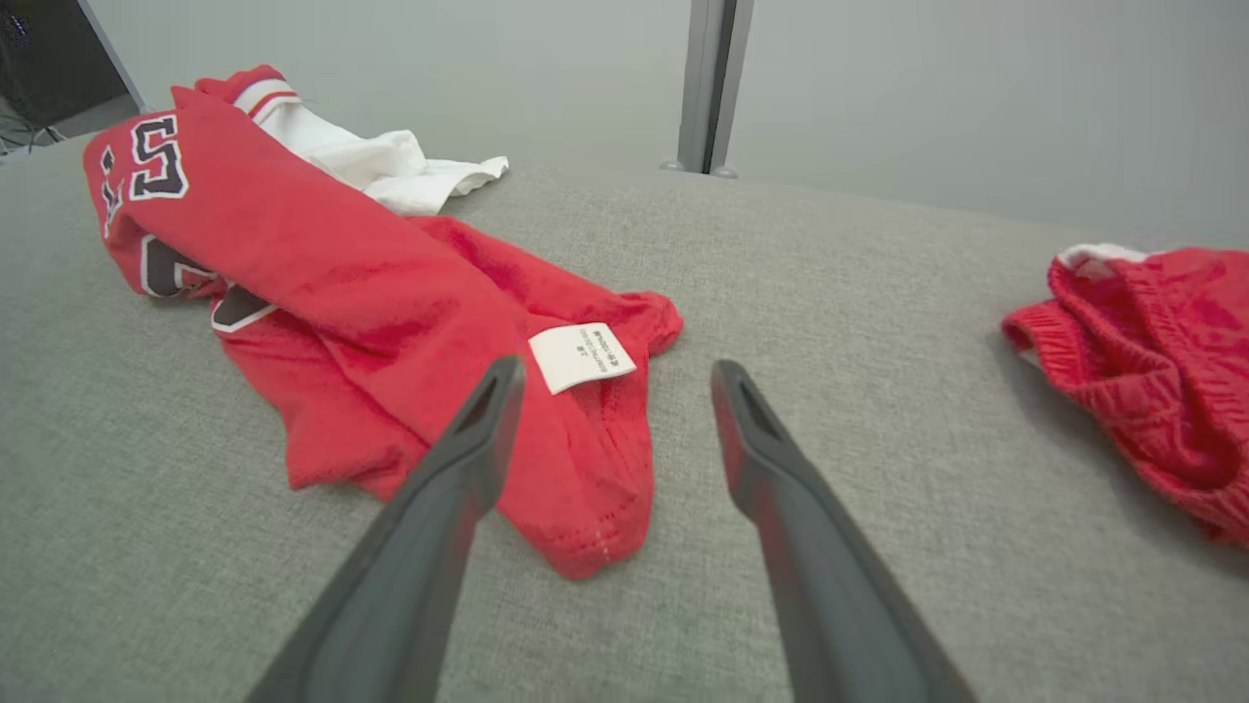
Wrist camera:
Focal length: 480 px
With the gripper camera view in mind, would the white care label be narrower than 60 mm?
yep

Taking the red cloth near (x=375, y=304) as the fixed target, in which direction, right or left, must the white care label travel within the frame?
left

